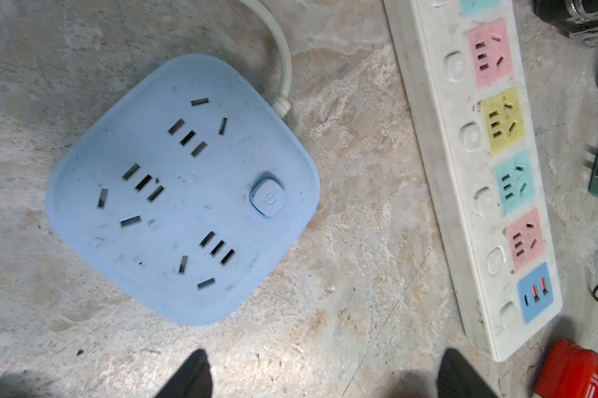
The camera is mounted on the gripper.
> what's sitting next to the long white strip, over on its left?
a light blue power socket block with rounded corners is to the left of it.
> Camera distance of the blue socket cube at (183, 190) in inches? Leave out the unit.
6.0
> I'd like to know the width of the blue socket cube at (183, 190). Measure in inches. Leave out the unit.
3.8
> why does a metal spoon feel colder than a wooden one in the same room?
metal conducts heat away from your hand faster than wood does.
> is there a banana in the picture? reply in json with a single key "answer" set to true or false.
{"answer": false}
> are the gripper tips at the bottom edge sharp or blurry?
they look dark and blurry.
